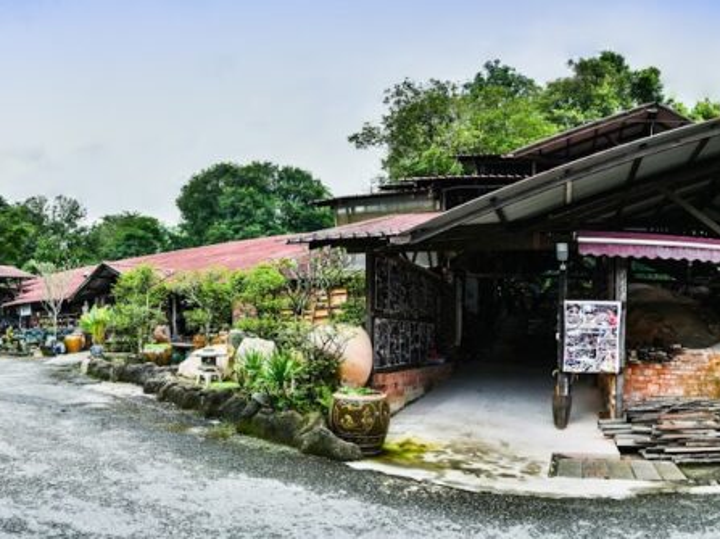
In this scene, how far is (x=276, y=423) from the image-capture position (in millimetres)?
9736

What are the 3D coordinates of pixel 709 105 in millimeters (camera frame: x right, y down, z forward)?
(9790, -4712, 25434)

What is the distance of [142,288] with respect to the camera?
804 inches

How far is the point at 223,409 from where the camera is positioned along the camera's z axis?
36.4 ft

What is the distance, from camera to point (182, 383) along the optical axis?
42.2 ft

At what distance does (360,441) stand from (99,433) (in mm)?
3256

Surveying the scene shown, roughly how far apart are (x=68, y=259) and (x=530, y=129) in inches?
921

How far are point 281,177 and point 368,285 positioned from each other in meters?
34.5

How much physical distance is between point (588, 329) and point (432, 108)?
22.6 m

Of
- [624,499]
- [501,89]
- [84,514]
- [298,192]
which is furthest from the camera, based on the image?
[298,192]

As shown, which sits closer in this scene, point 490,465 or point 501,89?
point 490,465

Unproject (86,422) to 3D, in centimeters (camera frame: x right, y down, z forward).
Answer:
(-366, 205, 1045)

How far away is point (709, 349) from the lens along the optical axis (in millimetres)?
11015

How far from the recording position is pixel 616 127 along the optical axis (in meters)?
18.2

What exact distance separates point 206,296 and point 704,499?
12.1m

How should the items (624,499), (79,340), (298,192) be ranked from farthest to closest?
(298,192)
(79,340)
(624,499)

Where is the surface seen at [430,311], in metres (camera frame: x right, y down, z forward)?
(1.09, 0.68, 13.70)

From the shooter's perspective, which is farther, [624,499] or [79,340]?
[79,340]

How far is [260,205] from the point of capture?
40.2 metres

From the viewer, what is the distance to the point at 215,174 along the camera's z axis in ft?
150

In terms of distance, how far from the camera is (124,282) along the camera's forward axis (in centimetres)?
2045

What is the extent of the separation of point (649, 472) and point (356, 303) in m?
5.28

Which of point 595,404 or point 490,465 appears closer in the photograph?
point 490,465
